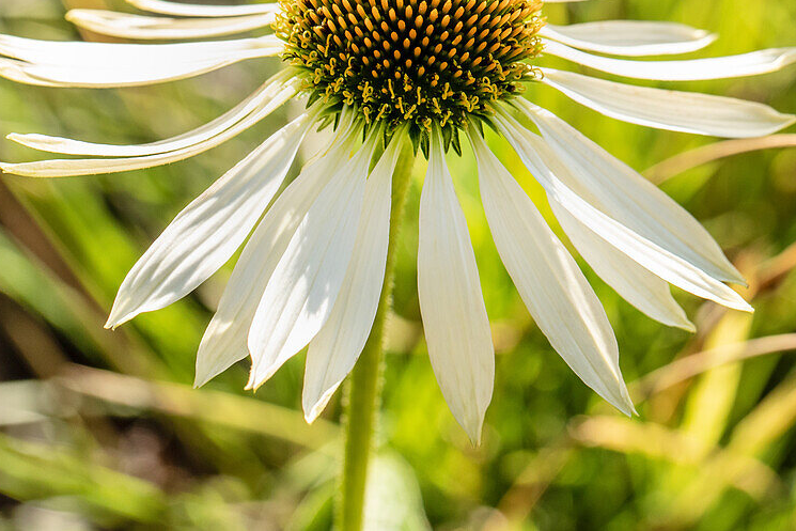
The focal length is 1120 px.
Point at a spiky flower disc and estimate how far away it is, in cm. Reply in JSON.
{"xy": [410, 18], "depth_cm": 13.9}
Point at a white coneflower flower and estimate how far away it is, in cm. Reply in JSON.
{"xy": [381, 96], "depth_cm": 13.4}
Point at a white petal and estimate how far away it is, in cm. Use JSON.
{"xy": [113, 50], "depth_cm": 13.5}
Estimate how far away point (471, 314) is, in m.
0.12
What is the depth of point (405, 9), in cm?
13.9
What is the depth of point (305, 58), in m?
0.14
